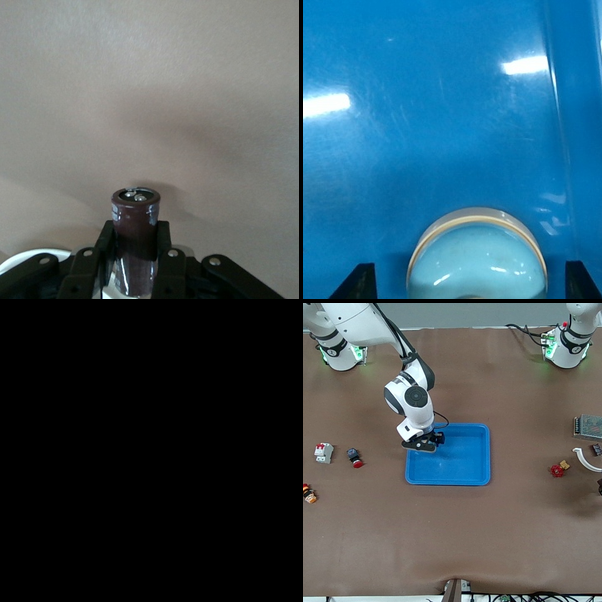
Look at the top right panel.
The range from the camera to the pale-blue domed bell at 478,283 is 5in.
